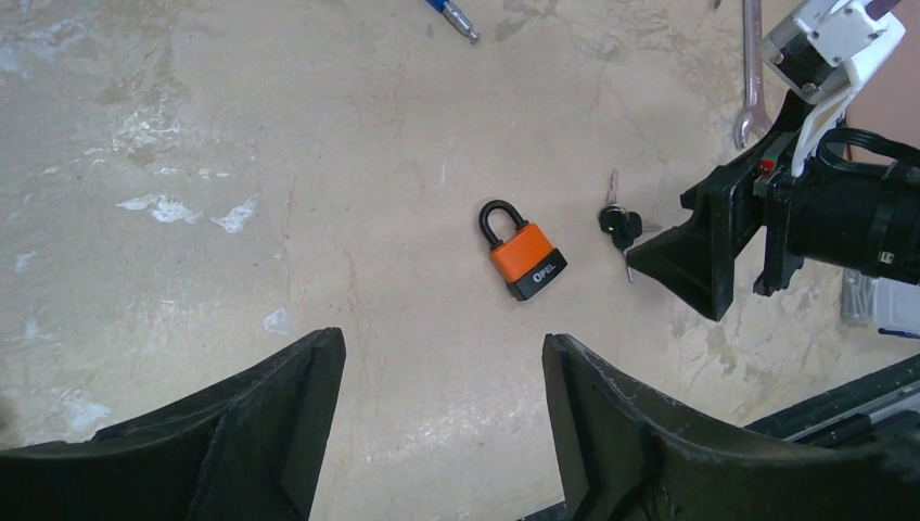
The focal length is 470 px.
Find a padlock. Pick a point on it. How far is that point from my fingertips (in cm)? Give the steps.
Where the fingertips would meet: pixel (442, 341), depth ≈ 14.8 cm
Padlock: pixel (528, 261), depth ≈ 33.6 cm
Forward = object depth − fingertip depth = 33.6 − 14.8 = 18.8 cm
Right of the fingertips ≈ 5.2 cm
Down from the fingertips ≈ -2.7 cm
Straight-line distance = √(forward² + right² + down²) = √(18.8² + 5.2² + (-2.7)²) = 19.7 cm
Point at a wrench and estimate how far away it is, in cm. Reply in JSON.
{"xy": [752, 124], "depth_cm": 45.2}
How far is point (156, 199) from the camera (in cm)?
27.5
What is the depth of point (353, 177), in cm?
31.7
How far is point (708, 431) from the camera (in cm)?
7.2
